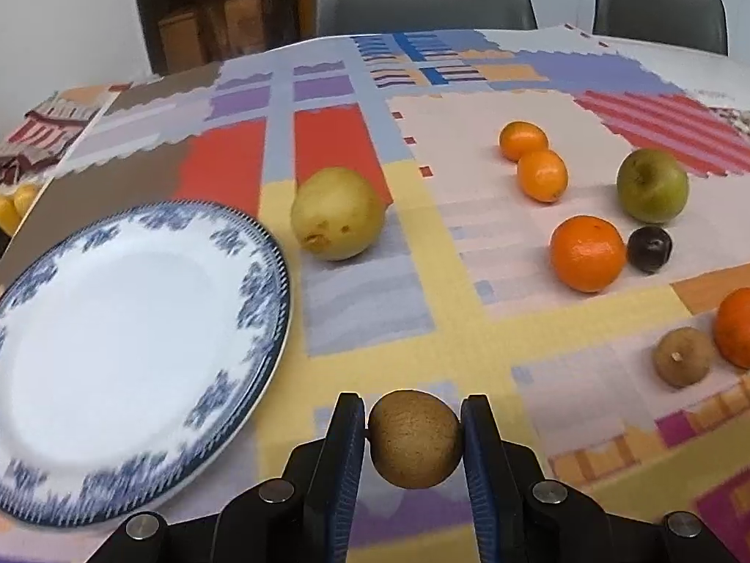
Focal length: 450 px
- If the green pear at x=652, y=186 and the yellow pear at x=337, y=222 were packed in a box in reverse order from how the photo shows them, which side would the yellow pear at x=337, y=222 be on, left or right?
- right
- Counting the green pear at x=652, y=186 and the small brown round fruit at x=414, y=440, how many lie further right in the image than the small brown round fruit at x=414, y=440: none or one?
- one
- With the least rotation, the arm should get the blue-rimmed white plate at x=51, y=478 off the edge of the image. Should the camera yaw left or right?
- right
- If the robot turns its camera a little to the left, does the blue-rimmed white plate at x=51, y=478 move toward the middle of the view?
- yes
